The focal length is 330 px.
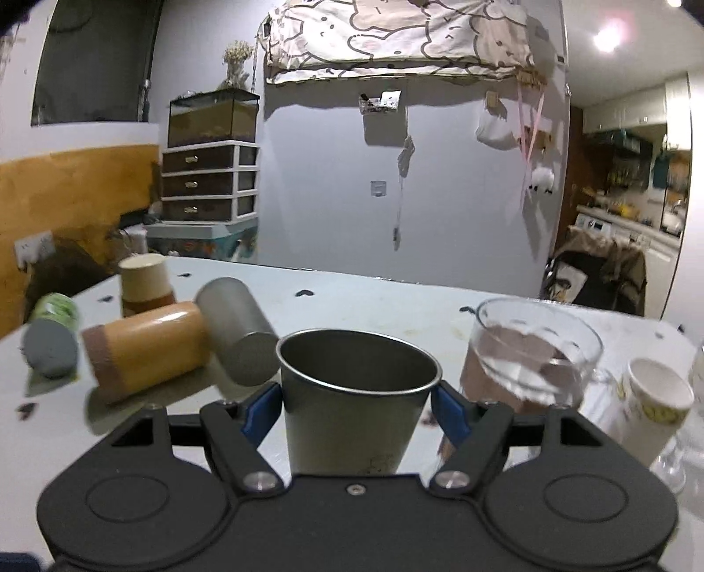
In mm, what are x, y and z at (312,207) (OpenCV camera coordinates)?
(-170, -351, 1136)

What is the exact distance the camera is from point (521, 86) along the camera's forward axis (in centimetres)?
80.0

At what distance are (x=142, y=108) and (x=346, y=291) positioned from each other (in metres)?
1.373

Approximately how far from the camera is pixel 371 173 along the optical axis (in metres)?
1.053

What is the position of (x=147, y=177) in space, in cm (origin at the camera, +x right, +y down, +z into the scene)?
(-91.5, -55.2, 112.1)

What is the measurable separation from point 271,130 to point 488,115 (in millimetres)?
762

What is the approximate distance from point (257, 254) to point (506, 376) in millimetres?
1215

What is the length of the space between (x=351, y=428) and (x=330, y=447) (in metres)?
0.014

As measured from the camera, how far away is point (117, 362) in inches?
8.26

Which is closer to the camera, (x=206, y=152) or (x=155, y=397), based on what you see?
(x=155, y=397)

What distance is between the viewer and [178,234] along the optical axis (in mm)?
952

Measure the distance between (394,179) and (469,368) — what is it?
3.277 feet

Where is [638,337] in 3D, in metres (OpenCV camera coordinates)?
(0.474, 0.055, 0.405)

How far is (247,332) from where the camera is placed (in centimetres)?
26.1

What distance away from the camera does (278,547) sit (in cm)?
4.1

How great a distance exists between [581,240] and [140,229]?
5.207ft

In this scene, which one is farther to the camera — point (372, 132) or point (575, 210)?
point (575, 210)

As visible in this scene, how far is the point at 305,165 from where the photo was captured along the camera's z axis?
1.079 metres

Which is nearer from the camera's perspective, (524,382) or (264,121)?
(524,382)

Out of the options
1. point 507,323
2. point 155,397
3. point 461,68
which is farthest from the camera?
point 461,68

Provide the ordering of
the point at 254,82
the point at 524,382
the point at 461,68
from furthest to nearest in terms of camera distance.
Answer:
the point at 254,82 → the point at 461,68 → the point at 524,382

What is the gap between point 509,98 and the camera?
33.07 inches

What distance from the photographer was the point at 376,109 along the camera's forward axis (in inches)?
36.82
